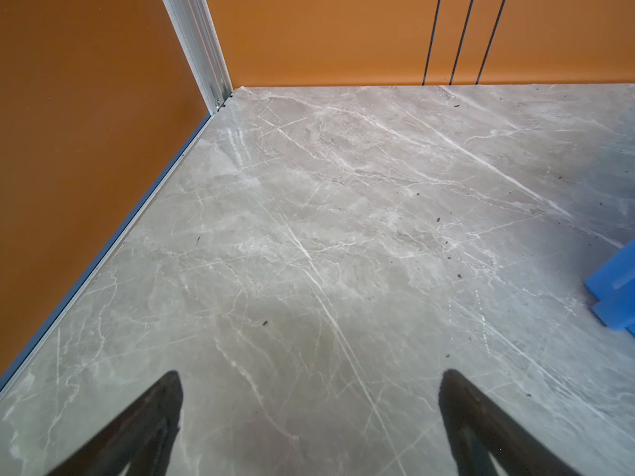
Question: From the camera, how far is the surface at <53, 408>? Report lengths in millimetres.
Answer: 172mm

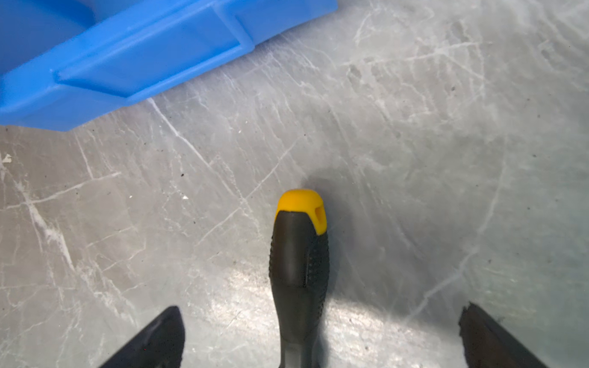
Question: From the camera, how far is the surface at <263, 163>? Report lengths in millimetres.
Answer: 152mm

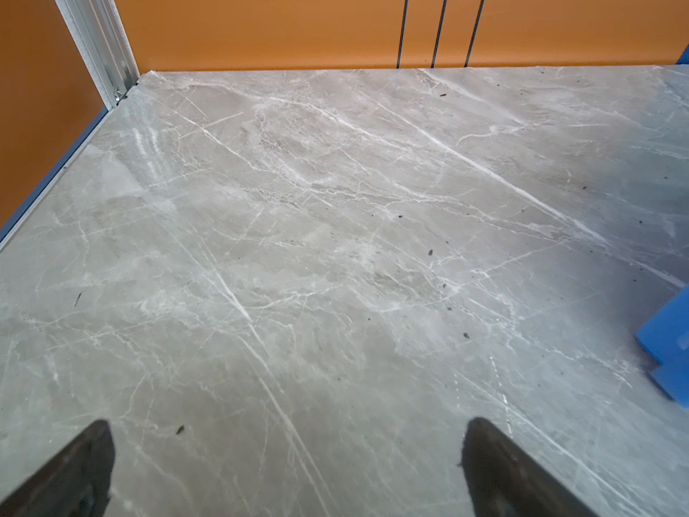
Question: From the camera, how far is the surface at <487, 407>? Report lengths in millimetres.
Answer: 178mm

